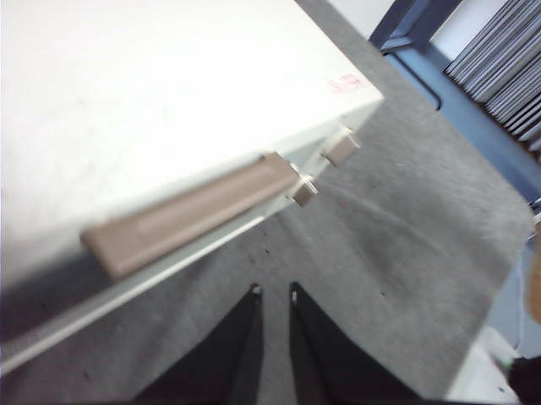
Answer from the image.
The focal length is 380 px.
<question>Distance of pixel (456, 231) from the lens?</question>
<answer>0.631 m</answer>
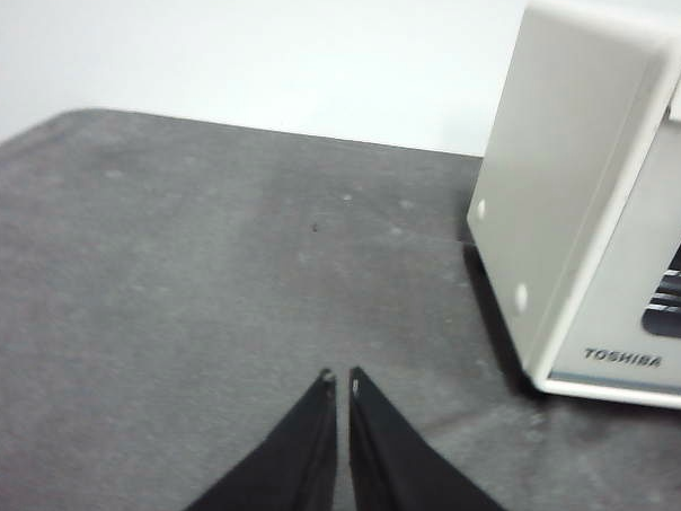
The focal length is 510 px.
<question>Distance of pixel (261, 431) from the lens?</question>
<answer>0.258 m</answer>
